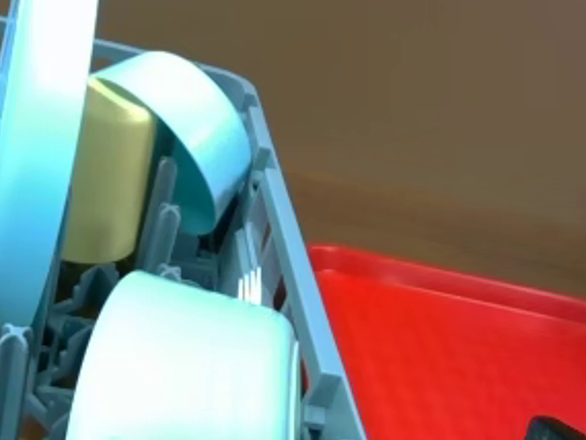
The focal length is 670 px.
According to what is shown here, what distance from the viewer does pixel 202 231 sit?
1.261 ft

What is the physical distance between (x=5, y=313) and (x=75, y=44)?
0.316ft

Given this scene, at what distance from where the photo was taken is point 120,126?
0.335 meters

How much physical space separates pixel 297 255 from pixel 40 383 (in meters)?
0.131

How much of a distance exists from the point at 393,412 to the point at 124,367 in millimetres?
263

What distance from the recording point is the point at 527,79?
0.653 m

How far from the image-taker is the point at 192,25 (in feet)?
1.913

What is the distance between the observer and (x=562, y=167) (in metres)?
0.706

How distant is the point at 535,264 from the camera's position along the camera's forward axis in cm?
62.6

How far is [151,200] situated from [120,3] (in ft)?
0.909

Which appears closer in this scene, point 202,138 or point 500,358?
point 202,138

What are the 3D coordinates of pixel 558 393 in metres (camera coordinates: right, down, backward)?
(0.168, 0.112, -0.455)

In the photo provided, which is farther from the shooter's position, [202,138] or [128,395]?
[202,138]

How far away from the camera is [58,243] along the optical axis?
222 millimetres

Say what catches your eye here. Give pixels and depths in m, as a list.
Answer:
- plate (38, 114): 0.210 m

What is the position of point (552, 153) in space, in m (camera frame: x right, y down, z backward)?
(0.251, -0.066, -0.697)

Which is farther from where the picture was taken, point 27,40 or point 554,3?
point 554,3

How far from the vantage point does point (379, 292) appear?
0.492m
